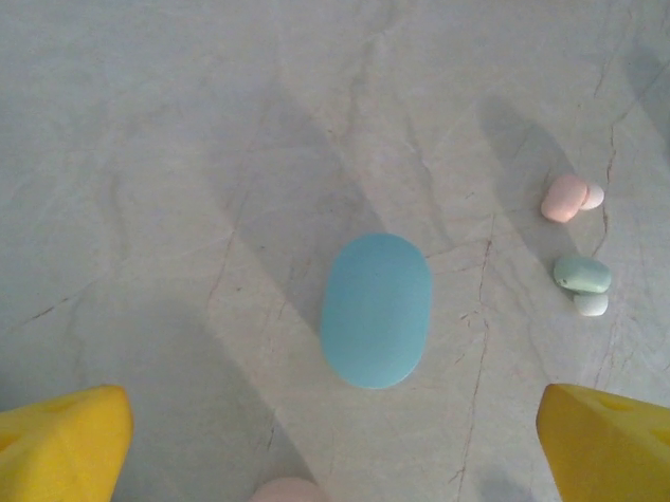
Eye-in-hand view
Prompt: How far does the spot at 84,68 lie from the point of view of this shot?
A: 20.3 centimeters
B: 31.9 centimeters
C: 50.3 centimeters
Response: A

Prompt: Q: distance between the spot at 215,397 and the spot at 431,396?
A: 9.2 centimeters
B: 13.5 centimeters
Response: A

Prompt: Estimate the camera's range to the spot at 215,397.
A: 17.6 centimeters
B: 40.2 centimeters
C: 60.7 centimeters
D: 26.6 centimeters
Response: A

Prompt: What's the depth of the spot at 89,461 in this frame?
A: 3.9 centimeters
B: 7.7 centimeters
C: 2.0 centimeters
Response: B

